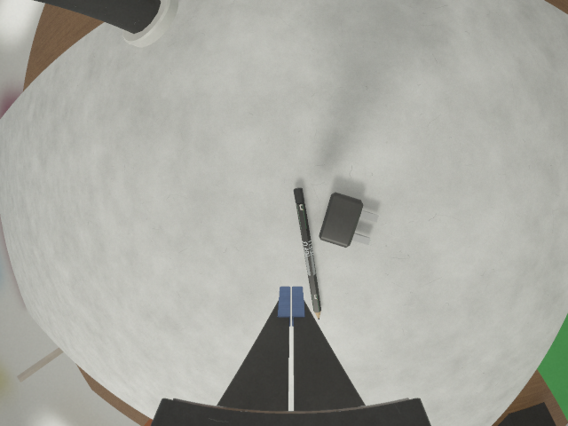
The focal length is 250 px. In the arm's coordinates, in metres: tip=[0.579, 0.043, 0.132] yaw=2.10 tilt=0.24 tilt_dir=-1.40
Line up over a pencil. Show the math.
Pencil: pixel (308, 249)
Where the gripper would land: (306, 258)
Error right in the picture ~ 0.002 m
Error up in the picture ~ 0.009 m
Picture right, in the arm's axes = (cos(yaw), sin(yaw)) = (cos(2.10), sin(2.10)) = (-0.505, 0.863)
Picture up, in the arm's axes = (-sin(yaw), cos(yaw)) = (-0.863, -0.505)
Move = error right * picture right + error up * picture up = 0.002 * (-0.505, 0.863) + 0.009 * (-0.863, -0.505) = (-0.009, -0.003) m
New position = tip + move = (0.579, 0.043) + (-0.009, -0.003) = (0.570, 0.040) m
Distance to move = sqrt((-0.009)**2 + (-0.003)**2) = 0.009 m
Lined up already (within 0.02 m)? 0.009 < 0.02, so yes
